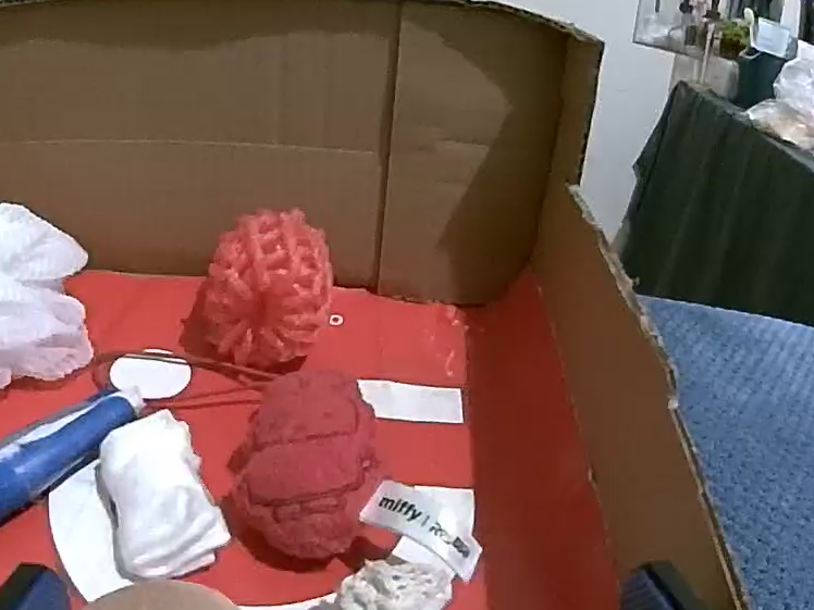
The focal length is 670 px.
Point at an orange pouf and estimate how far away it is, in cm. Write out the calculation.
Pixel: (266, 287)
Edge pixels: (209, 268), (329, 312)
Size in the image = sqrt((329 - 209)^2 + (312 - 268)^2) = 128 px
Physical size: about 4.6 cm
Distance from the camera = focal length * physical size / size in the image = 670 * 4.6 / 128 = 24.1 cm
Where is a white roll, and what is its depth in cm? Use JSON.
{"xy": [162, 494], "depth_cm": 17.4}
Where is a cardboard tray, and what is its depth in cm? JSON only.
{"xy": [614, 320], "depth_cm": 17.5}
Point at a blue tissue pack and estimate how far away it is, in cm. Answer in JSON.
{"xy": [37, 467], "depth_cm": 18.2}
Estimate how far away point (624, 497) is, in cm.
15.3
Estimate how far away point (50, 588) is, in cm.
9.6
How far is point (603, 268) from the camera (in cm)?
18.9
